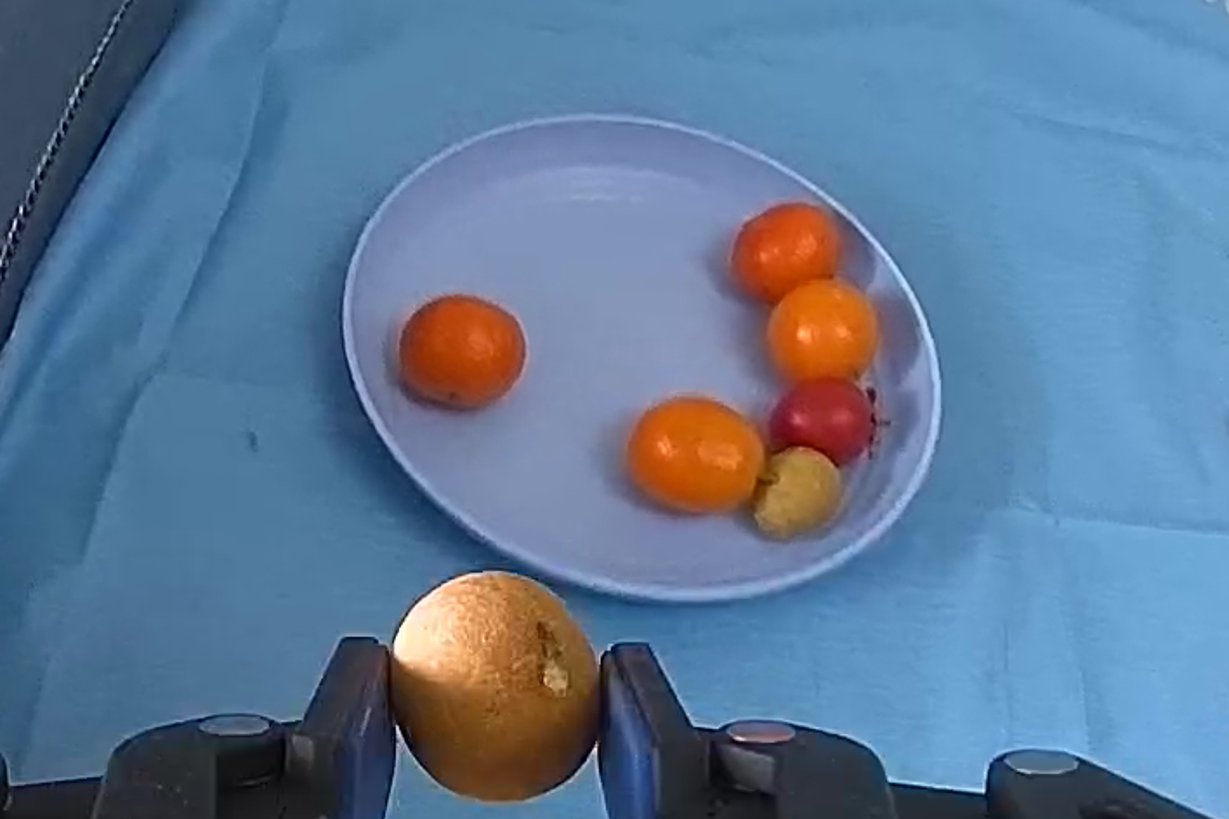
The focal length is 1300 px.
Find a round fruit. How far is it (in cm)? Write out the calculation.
Position in the image: (696, 457)
Edges: (630, 433), (757, 476)
Span in pixels = √((757 - 630)² + (476 - 433)²) = 134 px
Real span ≈ 3.9 cm
Depth = focal length · real span / span in pixels = 1300 · 3.9 / 134 = 37.8 cm
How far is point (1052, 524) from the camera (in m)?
0.401
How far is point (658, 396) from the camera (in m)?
0.410
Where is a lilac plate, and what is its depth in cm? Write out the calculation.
Position in the image: (582, 222)
Edges: (348, 359), (934, 359)
Span in pixels = 934 - 348 = 586 px
Real span ≈ 19.1 cm
Depth = focal length · real span / span in pixels = 1300 · 19.1 / 586 = 42.4 cm
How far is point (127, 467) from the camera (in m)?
0.371
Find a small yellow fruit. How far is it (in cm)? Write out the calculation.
Position in the image: (495, 668)
Edges: (391, 687), (598, 687)
Span in pixels = 598 - 391 = 207 px
Real span ≈ 2.2 cm
Depth = focal length · real span / span in pixels = 1300 · 2.2 / 207 = 13.8 cm
